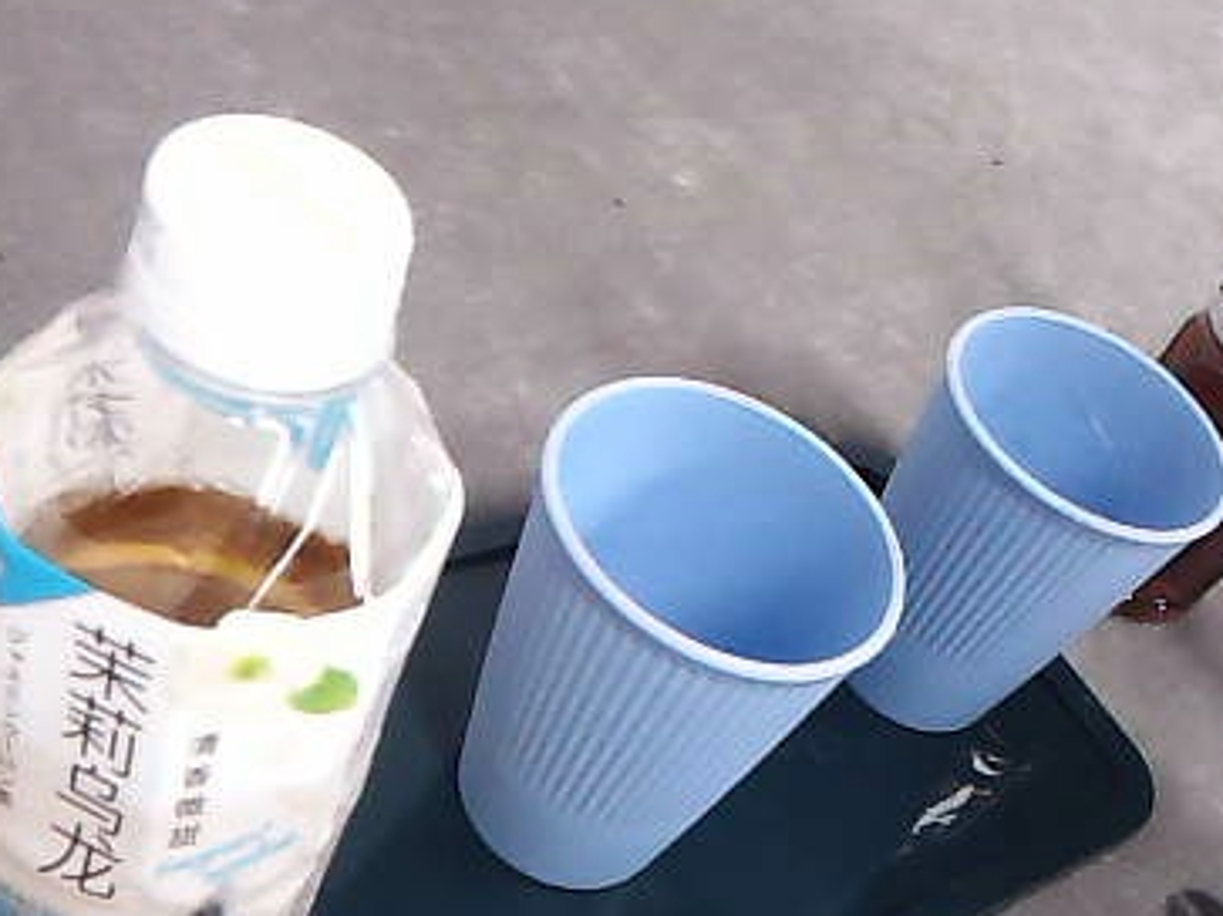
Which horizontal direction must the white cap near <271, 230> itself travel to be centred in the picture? right
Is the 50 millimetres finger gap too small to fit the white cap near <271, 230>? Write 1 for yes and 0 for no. 0
